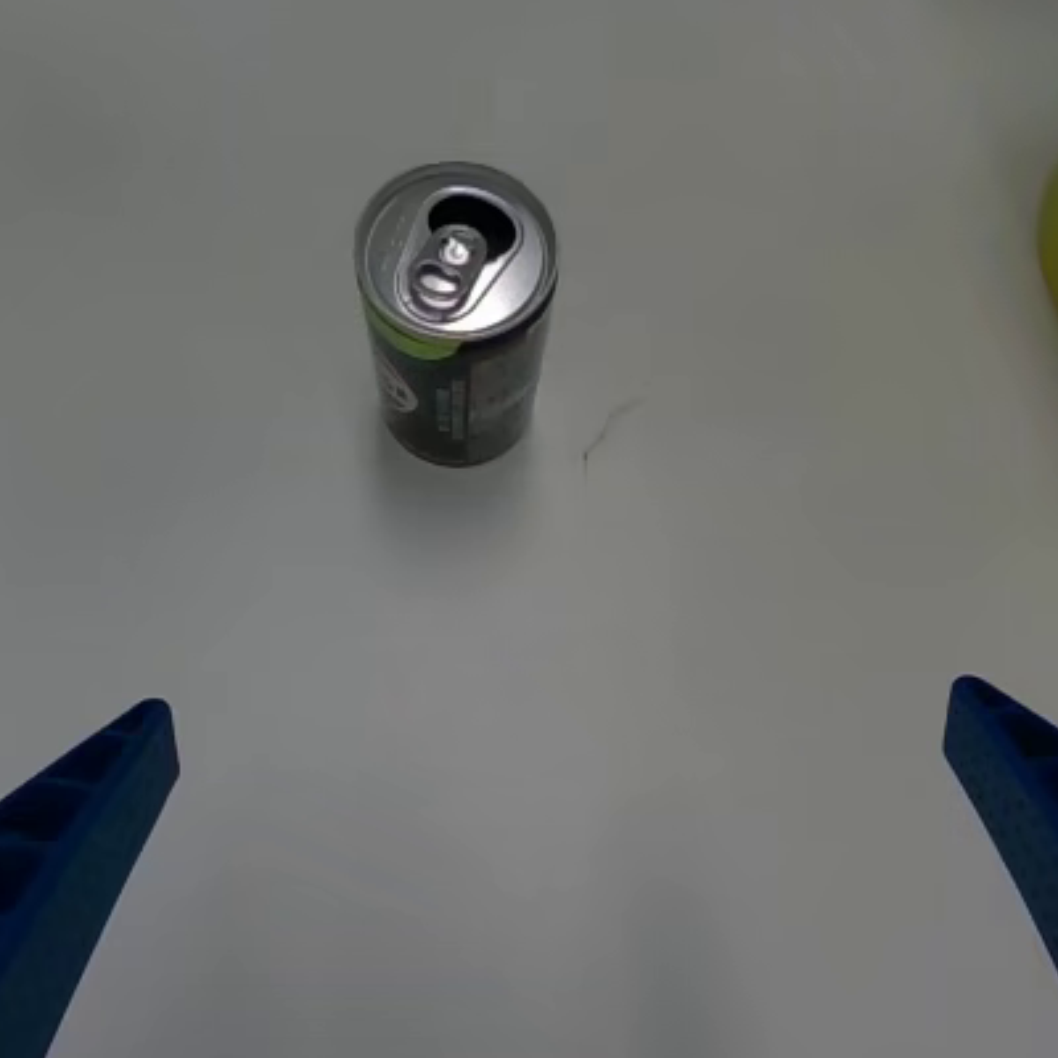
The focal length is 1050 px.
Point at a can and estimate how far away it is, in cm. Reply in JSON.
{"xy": [458, 292], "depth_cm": 25.5}
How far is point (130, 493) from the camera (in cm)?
32.5
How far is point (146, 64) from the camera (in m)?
0.384
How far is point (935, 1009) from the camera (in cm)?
30.0
